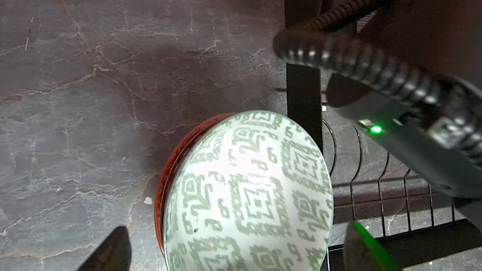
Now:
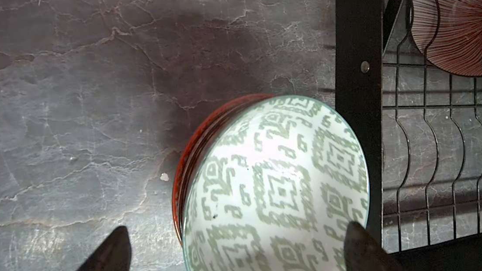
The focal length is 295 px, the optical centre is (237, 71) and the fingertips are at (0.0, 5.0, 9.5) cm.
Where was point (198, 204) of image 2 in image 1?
[179, 219]
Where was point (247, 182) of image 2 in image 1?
[225, 196]
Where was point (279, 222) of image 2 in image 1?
[257, 232]
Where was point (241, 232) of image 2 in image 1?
[221, 244]
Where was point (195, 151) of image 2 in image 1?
[173, 168]
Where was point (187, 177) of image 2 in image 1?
[166, 191]
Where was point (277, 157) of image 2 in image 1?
[251, 171]
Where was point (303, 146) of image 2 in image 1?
[273, 158]
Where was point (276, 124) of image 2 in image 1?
[247, 140]
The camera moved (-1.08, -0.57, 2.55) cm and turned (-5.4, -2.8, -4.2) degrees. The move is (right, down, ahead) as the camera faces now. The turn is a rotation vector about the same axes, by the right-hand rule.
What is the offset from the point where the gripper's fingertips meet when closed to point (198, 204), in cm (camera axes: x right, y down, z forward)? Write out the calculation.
Same point in image 1: (179, 219)
Lens distortion: small, but non-square pixels can throw off triangulation
Depth ≈ 17.6 cm
Right of the camera ≈ -2.3 cm
Down from the camera ≈ 7.4 cm
From the fingertips = (right, down, depth) - fingertips = (-2.3, 7.4, 17.6) - (0.0, 5.0, 9.5) = (-2.3, 2.4, 8.1) cm
Would the fingertips close on that exact spot? no
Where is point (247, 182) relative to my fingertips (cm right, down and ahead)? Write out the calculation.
Same point in image 1: (225, 196)
Lens distortion: small, but non-square pixels can throw off triangulation
Depth ≈ 20.2 cm
Right of the camera ≈ 0.7 cm
Down from the camera ≈ 7.1 cm
From the fingertips = (right, down, depth) - fingertips = (0.7, 7.1, 20.2) - (0.0, 5.0, 9.5) = (0.7, 2.1, 10.7) cm
Would the fingertips close on that exact spot? no
